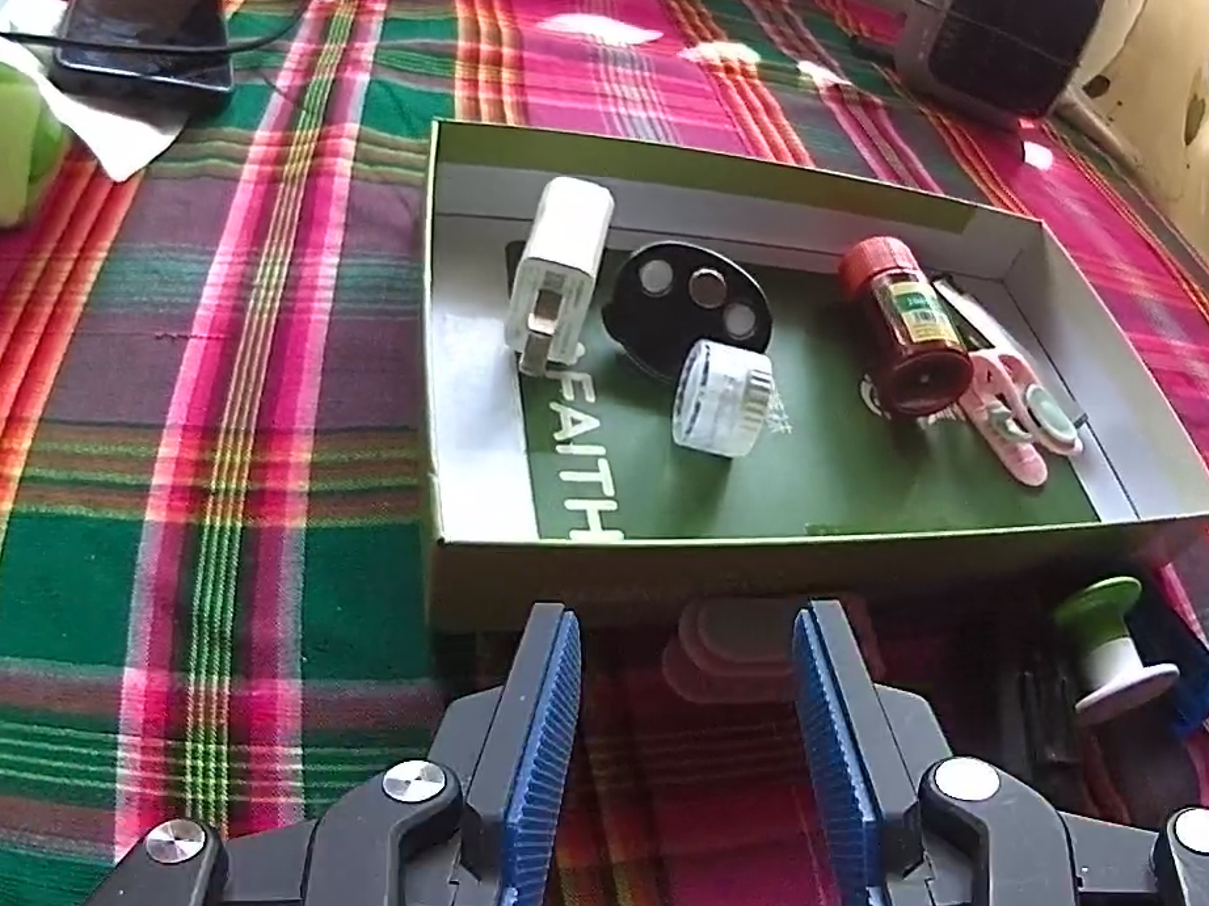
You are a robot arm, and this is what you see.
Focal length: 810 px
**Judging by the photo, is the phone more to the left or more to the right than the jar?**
left

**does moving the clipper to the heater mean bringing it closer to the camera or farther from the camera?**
farther

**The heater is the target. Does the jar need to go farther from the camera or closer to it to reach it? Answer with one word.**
farther

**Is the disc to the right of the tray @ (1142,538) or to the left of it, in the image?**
left

